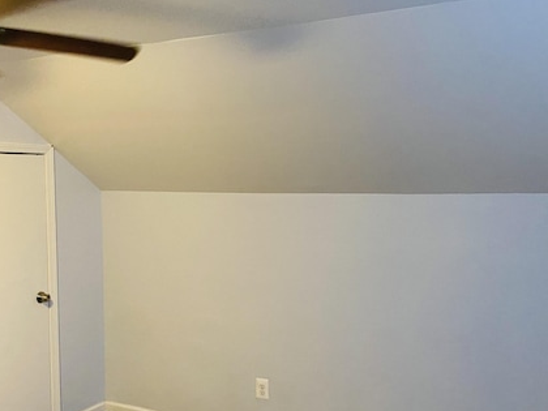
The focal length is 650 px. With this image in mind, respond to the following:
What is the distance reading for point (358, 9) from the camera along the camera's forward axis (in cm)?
237

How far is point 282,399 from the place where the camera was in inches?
150

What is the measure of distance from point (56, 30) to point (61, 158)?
57.9 inches

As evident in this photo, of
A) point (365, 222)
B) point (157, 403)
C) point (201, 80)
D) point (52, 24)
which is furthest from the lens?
point (157, 403)

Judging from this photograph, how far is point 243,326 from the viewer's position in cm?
391

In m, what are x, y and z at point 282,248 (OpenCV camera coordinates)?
(0.05, 0.25, 3.76)

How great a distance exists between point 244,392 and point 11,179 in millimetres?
1863

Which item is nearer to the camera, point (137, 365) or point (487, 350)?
point (487, 350)

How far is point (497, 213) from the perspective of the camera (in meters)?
3.26

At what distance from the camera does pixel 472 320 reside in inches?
131

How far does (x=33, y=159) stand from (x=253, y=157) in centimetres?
136

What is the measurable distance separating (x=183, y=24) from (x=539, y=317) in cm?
215

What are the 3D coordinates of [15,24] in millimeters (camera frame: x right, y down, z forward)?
(-1013, -709, 2530)

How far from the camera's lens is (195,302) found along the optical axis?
4042mm

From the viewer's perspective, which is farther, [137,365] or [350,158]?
[137,365]

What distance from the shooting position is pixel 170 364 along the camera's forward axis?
4148mm

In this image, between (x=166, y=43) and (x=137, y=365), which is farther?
(x=137, y=365)

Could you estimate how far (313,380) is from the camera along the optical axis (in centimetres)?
373

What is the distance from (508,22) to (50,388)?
323 centimetres

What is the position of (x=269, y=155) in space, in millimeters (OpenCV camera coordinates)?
(-26, -256, 3412)

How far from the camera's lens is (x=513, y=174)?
309 centimetres

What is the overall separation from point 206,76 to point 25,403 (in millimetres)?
2258

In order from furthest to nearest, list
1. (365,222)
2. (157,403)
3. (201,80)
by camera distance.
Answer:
(157,403) → (365,222) → (201,80)
